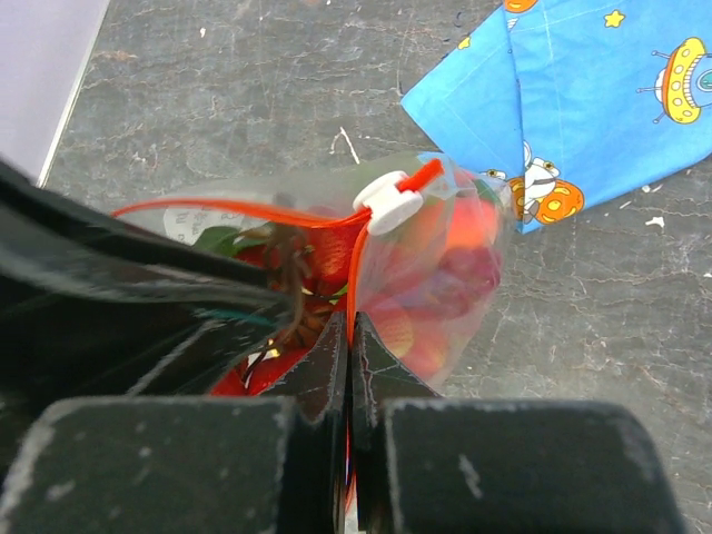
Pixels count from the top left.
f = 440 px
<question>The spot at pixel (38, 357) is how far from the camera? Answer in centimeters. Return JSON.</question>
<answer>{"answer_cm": 9.6}</answer>
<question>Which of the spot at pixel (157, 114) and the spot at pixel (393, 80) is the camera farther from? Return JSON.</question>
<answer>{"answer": "spot at pixel (157, 114)"}</answer>
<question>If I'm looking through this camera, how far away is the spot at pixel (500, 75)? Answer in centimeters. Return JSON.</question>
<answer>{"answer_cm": 33.5}</answer>
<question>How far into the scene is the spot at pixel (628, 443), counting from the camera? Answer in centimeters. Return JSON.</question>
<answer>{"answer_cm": 3.2}</answer>
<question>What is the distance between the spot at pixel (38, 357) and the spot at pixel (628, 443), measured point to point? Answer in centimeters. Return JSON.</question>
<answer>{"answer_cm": 11.2}</answer>
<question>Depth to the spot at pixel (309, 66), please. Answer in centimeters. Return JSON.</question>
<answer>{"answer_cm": 40.0}</answer>
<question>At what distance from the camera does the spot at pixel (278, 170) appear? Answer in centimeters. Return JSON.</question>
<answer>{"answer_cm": 40.5}</answer>
